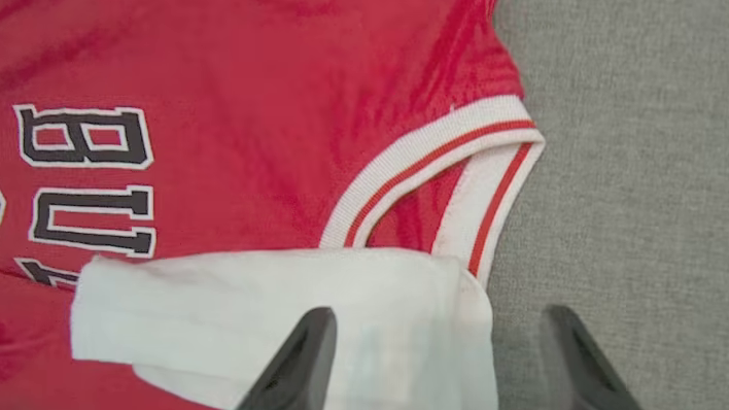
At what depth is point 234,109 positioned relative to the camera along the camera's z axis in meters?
0.201

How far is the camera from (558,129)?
0.584 ft

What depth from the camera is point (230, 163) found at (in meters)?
0.197

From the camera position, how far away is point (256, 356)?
151 millimetres

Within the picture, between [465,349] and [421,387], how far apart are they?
17mm

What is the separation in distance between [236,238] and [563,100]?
0.128 meters

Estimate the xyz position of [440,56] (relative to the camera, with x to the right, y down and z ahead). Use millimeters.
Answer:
(27, -53, 185)

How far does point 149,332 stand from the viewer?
0.518ft

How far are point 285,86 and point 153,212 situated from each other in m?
0.068

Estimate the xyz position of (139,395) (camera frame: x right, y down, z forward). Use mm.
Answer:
(-76, 65, 180)

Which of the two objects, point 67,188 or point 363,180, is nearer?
point 363,180

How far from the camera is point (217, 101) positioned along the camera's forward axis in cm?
20.4

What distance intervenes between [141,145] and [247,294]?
0.088 meters

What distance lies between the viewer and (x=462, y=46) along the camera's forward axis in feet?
0.608

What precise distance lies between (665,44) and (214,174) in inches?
6.83

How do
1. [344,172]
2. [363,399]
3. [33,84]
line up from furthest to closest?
[33,84] → [344,172] → [363,399]

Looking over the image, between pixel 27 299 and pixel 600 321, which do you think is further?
pixel 27 299

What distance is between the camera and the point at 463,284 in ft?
0.501

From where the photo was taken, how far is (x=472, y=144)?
174mm

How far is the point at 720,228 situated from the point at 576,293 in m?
0.054

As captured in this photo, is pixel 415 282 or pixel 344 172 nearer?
pixel 415 282

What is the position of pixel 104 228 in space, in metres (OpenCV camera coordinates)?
(-0.097, 0.009, 0.203)

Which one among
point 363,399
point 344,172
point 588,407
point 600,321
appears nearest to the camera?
point 588,407
